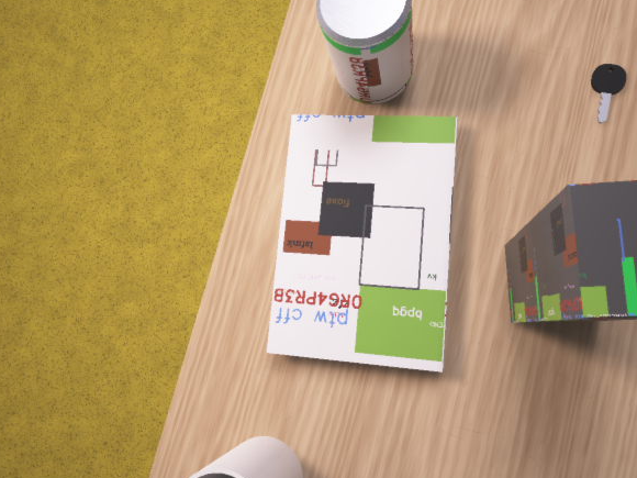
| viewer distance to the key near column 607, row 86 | 17.4 inches |
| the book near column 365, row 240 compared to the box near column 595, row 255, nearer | the box |
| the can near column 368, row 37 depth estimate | 14.9 inches |
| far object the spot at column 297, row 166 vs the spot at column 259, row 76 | the spot at column 259, row 76 |
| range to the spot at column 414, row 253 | 17.0 inches |
